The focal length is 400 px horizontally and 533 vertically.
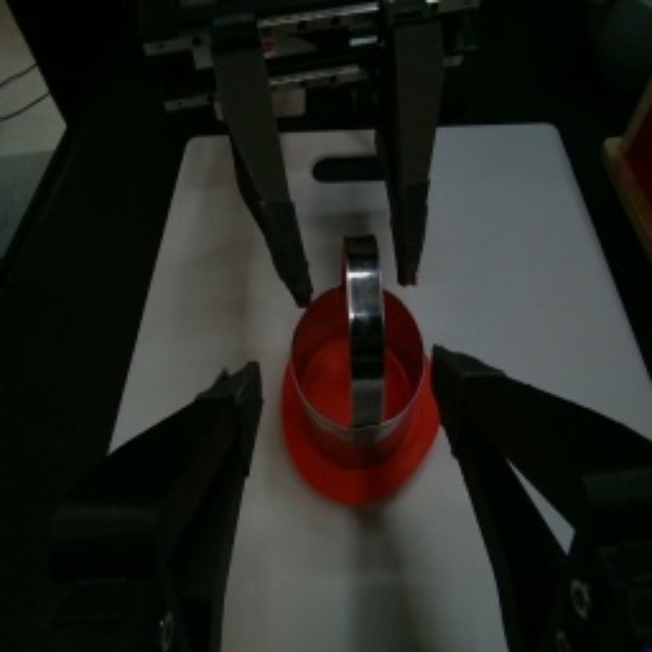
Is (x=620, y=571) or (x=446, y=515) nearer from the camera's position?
(x=620, y=571)

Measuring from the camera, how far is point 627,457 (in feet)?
0.247

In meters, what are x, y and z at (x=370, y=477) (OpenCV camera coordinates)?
(0.021, 0.053, 0.187)

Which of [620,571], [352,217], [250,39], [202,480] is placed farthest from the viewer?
[352,217]

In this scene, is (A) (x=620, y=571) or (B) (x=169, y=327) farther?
(B) (x=169, y=327)

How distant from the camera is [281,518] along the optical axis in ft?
0.623

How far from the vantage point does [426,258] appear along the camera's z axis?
258 mm

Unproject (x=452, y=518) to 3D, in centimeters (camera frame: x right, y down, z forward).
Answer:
(6.0, 6.8, 18.8)

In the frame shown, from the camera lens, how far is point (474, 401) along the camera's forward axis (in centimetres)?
11.2

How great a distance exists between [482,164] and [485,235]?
2.21 inches

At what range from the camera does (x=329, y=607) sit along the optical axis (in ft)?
0.568

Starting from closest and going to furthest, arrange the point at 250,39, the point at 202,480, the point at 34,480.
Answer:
the point at 202,480
the point at 250,39
the point at 34,480

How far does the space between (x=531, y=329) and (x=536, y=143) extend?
136 mm

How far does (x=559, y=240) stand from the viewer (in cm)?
26.3

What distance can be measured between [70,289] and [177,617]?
9.06 inches

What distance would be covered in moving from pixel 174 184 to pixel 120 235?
48mm

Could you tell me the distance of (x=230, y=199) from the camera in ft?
0.937

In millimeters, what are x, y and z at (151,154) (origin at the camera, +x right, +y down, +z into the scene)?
(-137, -101, 311)

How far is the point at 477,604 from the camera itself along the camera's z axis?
17.2cm

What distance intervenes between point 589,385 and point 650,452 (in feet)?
0.533

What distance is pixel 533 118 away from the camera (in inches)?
12.54

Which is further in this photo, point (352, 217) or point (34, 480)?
point (352, 217)

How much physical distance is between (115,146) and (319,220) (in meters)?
0.176
